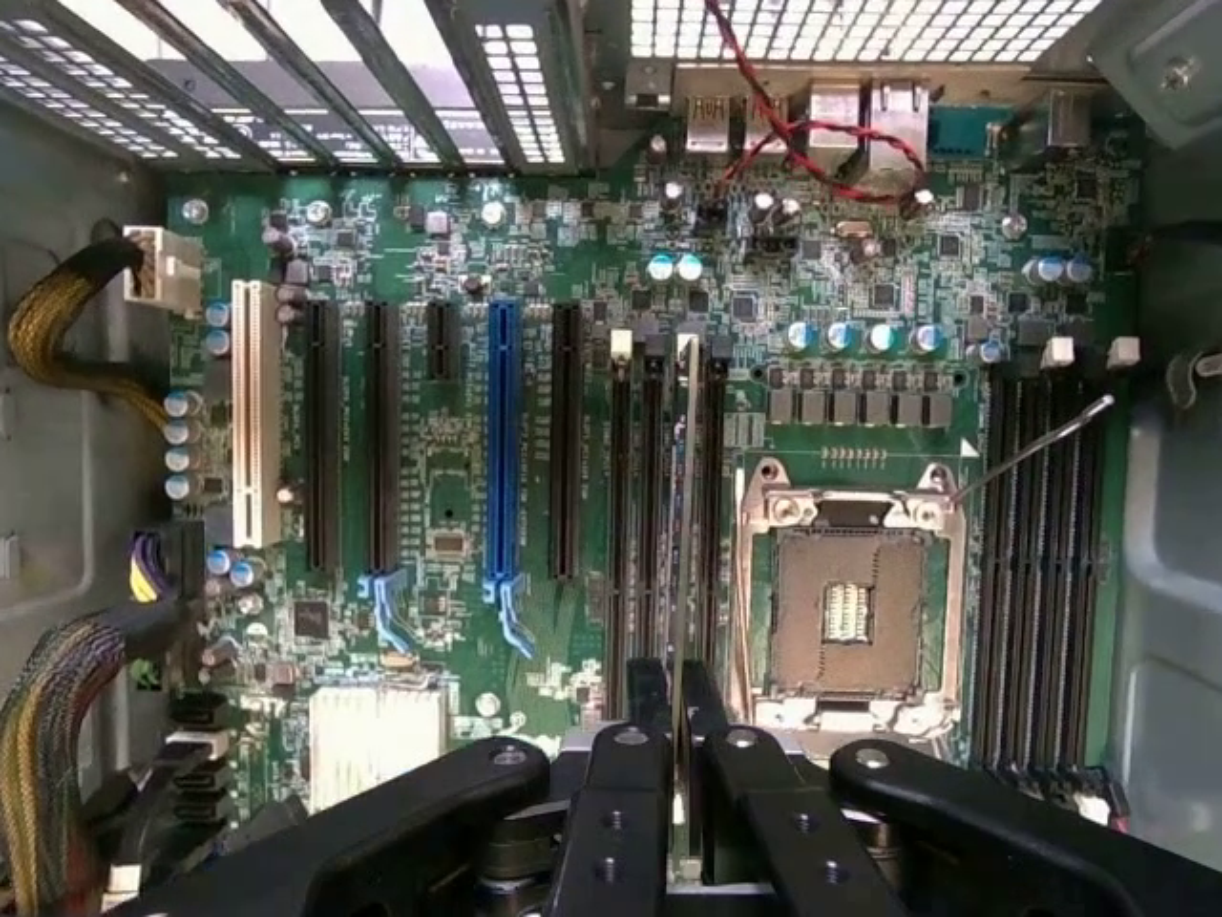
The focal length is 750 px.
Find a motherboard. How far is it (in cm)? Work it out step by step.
Position in the image: (510, 438)
Opposite edges: (166, 487), (1123, 428)
Apparent span = √((1123 − 166)² + (487 − 428)²) = 959 px
Real span ≈ 31.8 cm
Distance = focal length × real span ÷ apparent span = 750 × 31.8 ÷ 959 = 24.9 cm
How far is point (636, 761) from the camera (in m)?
0.10
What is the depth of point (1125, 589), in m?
0.25
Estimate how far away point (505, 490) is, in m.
0.25
